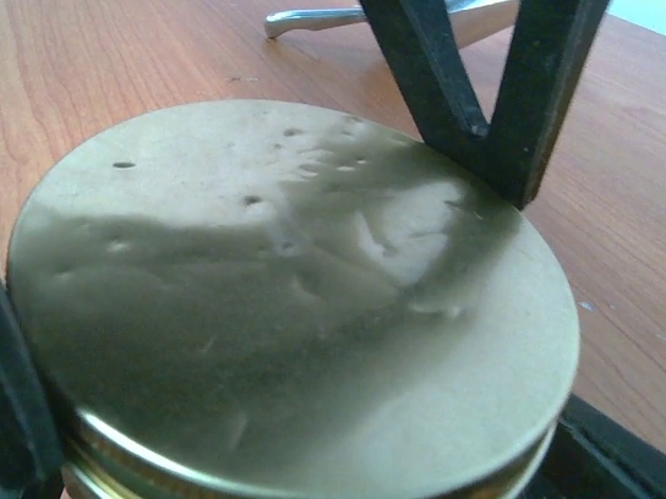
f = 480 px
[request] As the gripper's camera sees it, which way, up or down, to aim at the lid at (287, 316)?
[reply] up
